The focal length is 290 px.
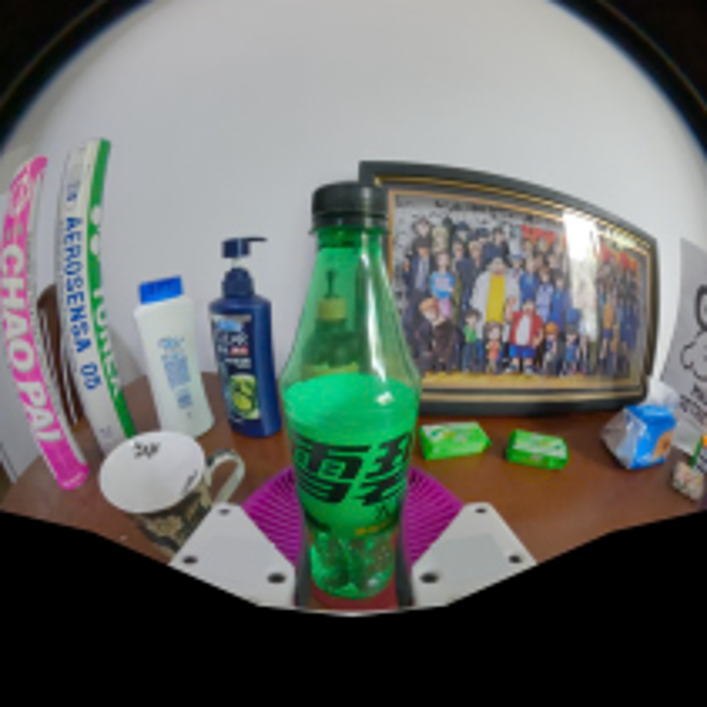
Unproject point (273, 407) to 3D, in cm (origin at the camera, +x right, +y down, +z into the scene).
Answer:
(-10.0, 6.7, 35.2)

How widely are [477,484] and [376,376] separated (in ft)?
0.87

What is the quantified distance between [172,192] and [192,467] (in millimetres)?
507

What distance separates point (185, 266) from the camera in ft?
1.52

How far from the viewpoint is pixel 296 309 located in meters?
0.47

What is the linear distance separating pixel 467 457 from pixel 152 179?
737mm

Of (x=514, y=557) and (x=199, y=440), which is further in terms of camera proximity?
(x=199, y=440)

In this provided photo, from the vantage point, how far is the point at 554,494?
24.0cm

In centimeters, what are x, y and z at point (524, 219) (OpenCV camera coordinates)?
(25.2, -19.7, 34.4)

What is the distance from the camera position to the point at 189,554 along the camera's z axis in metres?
0.06

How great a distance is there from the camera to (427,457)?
32.2cm

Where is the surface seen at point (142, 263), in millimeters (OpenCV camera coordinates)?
(-438, -187, 467)

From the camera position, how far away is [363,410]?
0.291ft

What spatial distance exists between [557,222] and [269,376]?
0.47 meters

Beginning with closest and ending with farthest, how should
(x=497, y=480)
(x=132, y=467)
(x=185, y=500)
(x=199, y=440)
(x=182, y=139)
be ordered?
(x=185, y=500)
(x=132, y=467)
(x=497, y=480)
(x=199, y=440)
(x=182, y=139)

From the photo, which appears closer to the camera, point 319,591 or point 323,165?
point 319,591

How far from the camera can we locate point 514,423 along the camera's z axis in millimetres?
380

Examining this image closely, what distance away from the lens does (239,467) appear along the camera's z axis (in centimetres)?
20.7

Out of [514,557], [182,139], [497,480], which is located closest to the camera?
[514,557]

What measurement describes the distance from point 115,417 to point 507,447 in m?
0.49

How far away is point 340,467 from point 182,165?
1.943 feet

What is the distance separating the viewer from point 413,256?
0.38m
